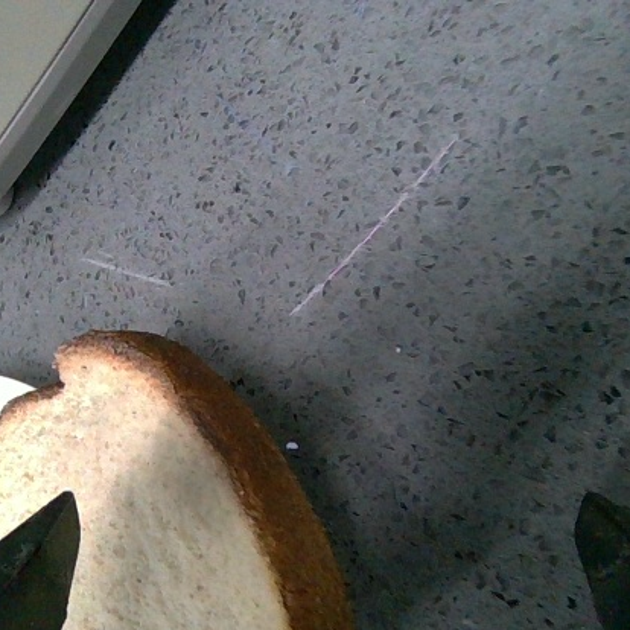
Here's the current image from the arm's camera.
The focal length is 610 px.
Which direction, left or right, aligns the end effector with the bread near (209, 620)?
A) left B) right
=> A
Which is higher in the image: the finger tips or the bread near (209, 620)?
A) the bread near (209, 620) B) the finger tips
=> B
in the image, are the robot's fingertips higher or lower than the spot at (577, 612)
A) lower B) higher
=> B
